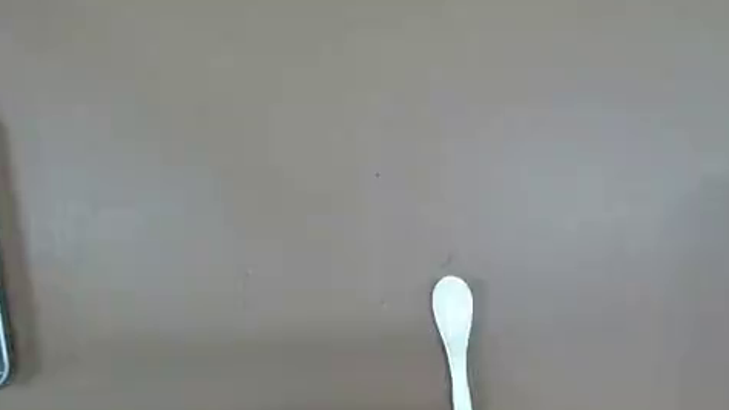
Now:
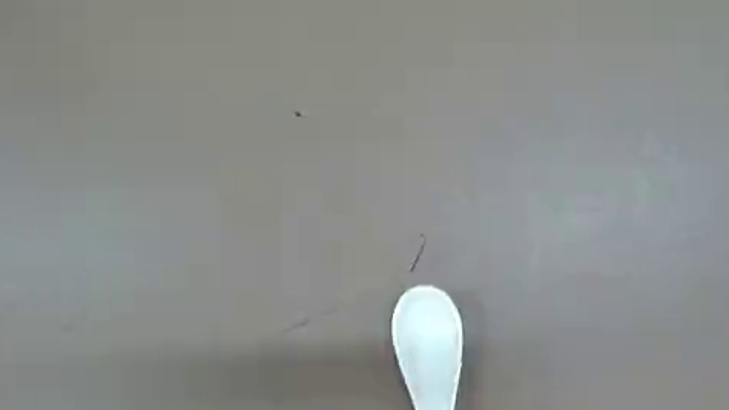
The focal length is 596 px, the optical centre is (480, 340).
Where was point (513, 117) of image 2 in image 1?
[502, 182]
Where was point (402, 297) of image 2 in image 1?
[438, 283]
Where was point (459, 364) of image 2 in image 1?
[471, 323]
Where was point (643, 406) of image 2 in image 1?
[576, 347]
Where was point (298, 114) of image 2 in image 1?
[379, 179]
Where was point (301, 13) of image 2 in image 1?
[381, 121]
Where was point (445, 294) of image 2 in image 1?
[464, 281]
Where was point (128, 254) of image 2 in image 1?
[280, 259]
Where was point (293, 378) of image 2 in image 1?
[376, 331]
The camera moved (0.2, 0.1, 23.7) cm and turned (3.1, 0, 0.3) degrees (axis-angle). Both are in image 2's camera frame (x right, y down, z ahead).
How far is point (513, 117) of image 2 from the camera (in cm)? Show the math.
Same point in image 1: (502, 182)
Lens distortion: small
Corrected for the turn = (502, 182) rotated by (-3.1, 0, -0.3) degrees = (501, 216)
Shift in y = 216 − 117 = 99 px
Pixels from centre = 216 − 340 = -124 px
Depth = (focal length × move down − pixels from centre × move ahead) ÷ shift = (596 × 0.1 − (-124) × 23.7) ÷ 99 = (59.6 − (-2938.8)) ÷ 99 = 2998.4 ÷ 99 = 30.3 cm
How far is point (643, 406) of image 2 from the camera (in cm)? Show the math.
Same point in image 1: (576, 347)
Lens distortion: small
Corrected for the turn = (576, 347) rotated by (-3.1, 0, -0.3) degrees = (576, 379)
Shift in x = 576 − 643 = -67 px
Pixels from centre = 576 − 480 = 96 px
Depth = (focal length × move right − pixels from centre × move ahead) ÷ shift = (596 × 0.2 − 96 × 23.7) ÷ (-67) = (119.2 − 2275.2) ÷ (-67) = -2156 ÷ (-67) = 32.2 cm
